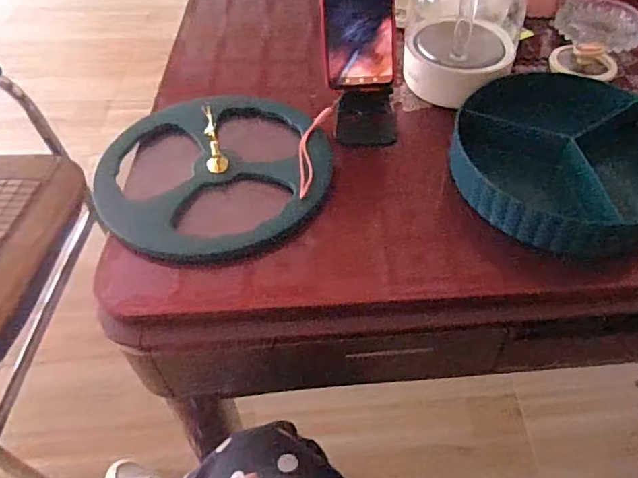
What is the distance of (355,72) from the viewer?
1.789 ft

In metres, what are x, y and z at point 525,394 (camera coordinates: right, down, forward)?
(0.454, 0.337, 1.126)

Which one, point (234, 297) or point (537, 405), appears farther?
point (537, 405)

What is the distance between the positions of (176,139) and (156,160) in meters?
0.04

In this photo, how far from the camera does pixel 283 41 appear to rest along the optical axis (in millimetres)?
623

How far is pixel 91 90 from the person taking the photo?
1.94 m

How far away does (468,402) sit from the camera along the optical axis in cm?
118.3

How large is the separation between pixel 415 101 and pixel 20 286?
26.27 inches

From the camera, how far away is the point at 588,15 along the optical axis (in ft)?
2.42

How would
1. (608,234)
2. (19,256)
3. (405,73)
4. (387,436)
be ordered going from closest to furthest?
(608,234)
(405,73)
(19,256)
(387,436)

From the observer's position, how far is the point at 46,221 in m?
0.95

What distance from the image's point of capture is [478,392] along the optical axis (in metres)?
1.17

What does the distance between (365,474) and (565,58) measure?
991 mm

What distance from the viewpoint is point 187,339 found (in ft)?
1.70

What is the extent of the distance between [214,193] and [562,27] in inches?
21.90

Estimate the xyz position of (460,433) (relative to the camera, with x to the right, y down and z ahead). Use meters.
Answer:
(0.322, 0.434, 1.183)

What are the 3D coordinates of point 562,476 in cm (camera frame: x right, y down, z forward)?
(51.0, 49.3, 108.2)

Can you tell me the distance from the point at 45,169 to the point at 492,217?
0.86 m

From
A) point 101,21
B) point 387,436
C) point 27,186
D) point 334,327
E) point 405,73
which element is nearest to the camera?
point 334,327

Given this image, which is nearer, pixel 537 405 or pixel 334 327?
pixel 334 327

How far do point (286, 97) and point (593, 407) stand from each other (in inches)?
36.46

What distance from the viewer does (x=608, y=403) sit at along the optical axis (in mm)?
1053

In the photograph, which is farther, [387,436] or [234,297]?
[387,436]
